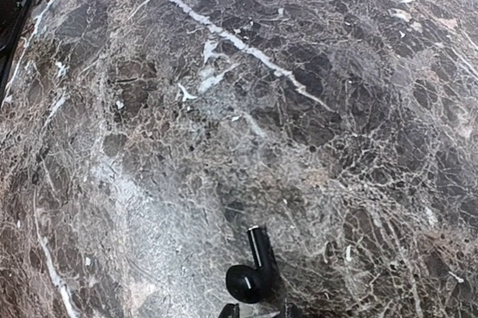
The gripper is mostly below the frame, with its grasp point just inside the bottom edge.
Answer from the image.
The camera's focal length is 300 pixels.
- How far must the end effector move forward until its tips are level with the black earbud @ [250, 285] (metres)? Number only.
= 0.014
